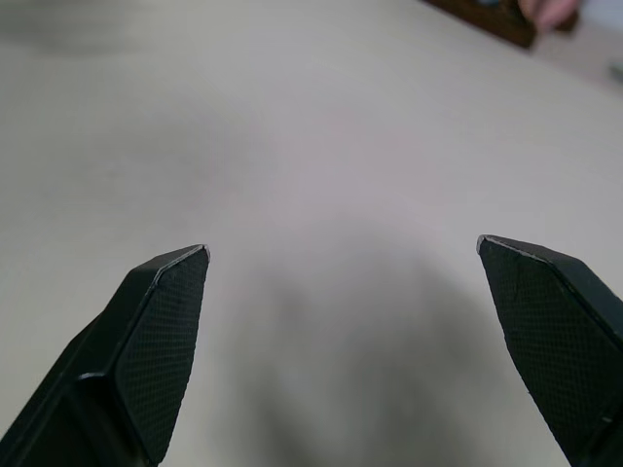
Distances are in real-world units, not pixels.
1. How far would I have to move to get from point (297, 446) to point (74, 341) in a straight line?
approximately 83 millimetres
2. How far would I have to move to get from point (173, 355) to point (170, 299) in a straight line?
approximately 11 millimetres
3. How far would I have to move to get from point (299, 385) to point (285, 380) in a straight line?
approximately 5 millimetres
